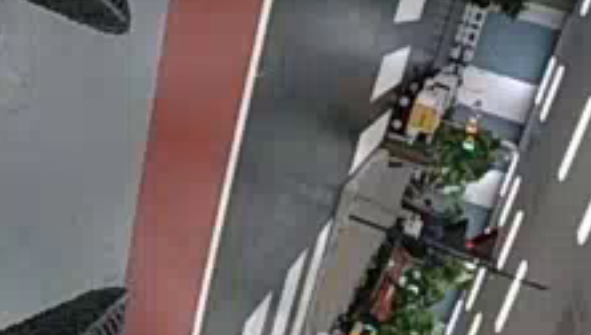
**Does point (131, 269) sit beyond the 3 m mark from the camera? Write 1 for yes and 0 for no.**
0

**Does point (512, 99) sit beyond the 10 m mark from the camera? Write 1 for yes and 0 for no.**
1

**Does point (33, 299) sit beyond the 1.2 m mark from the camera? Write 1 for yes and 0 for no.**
1

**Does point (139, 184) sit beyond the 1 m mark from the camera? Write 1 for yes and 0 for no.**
1

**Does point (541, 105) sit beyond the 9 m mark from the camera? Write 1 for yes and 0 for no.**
1

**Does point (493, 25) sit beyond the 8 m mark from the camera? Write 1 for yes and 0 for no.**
1

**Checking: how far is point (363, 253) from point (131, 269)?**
7.99 m

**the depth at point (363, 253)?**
10.19 m

